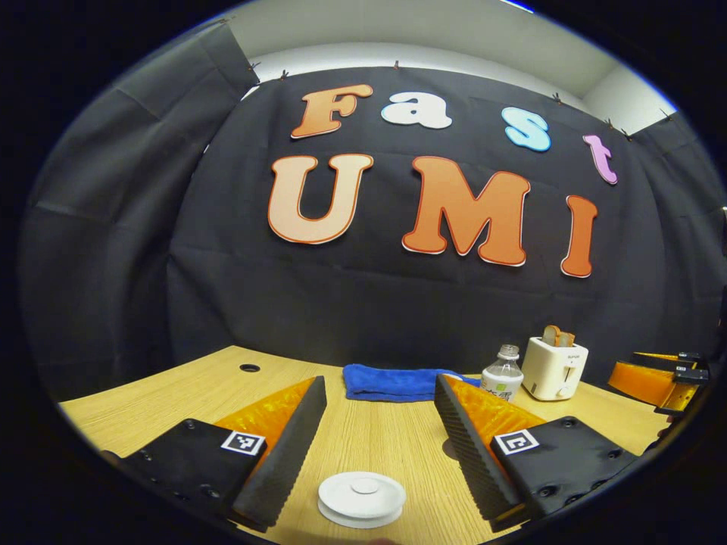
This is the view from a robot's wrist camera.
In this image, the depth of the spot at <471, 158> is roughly 63.9 cm.
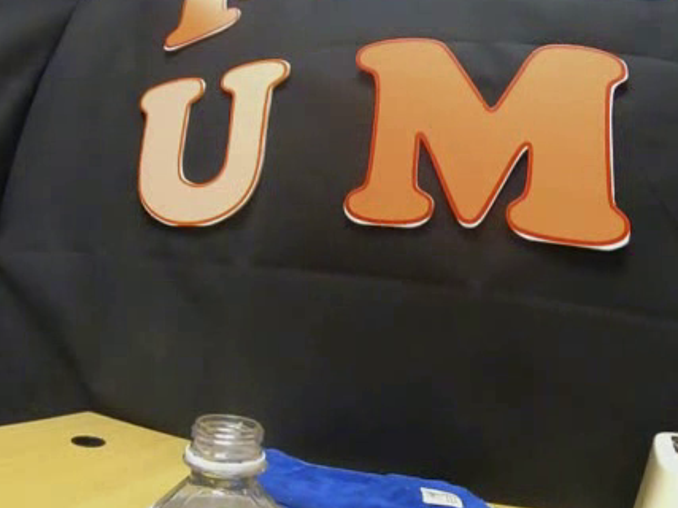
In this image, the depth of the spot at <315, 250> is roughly 65.8 cm.
